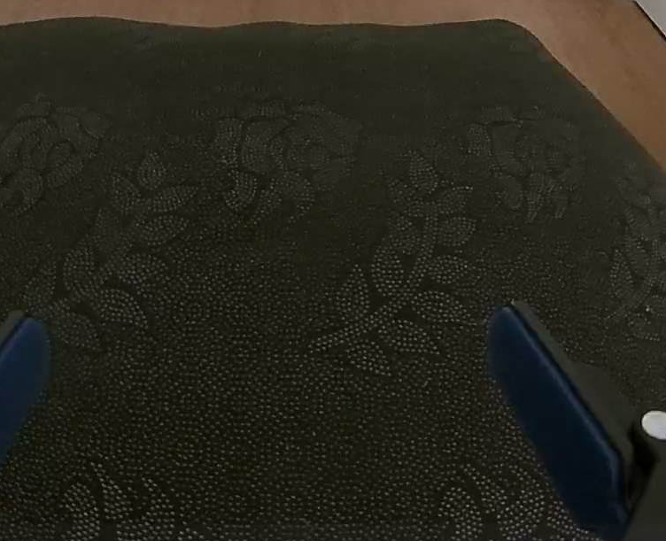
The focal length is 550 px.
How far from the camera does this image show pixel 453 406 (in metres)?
0.25

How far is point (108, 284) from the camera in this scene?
265 millimetres

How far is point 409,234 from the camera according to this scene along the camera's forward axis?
30.2 cm

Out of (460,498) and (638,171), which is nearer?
(460,498)

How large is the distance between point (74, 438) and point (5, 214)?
0.14 m

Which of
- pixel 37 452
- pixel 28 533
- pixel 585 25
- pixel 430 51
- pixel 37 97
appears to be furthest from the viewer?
pixel 585 25

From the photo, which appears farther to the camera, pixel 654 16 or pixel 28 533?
pixel 654 16

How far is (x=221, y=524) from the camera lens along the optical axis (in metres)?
0.21

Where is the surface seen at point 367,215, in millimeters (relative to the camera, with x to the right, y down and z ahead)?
(19, -31, 307)

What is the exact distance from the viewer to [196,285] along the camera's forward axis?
271mm

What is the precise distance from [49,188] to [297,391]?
0.19 metres

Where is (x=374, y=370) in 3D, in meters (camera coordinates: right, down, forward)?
(0.020, 0.048, 0.258)

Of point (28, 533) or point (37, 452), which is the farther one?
point (37, 452)

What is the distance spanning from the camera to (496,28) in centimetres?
42.8

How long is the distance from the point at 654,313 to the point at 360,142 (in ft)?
0.70

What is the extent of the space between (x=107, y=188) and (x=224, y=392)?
0.467 ft

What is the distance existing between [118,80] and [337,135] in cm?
16.3

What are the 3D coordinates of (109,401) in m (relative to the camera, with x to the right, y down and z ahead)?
(-0.101, 0.065, 0.234)

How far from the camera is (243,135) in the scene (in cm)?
32.9

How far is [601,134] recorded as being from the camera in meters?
0.37

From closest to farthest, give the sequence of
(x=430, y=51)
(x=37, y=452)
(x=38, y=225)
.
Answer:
(x=37, y=452) → (x=38, y=225) → (x=430, y=51)

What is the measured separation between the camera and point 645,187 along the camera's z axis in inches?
13.39

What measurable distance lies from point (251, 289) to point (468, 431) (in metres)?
0.13
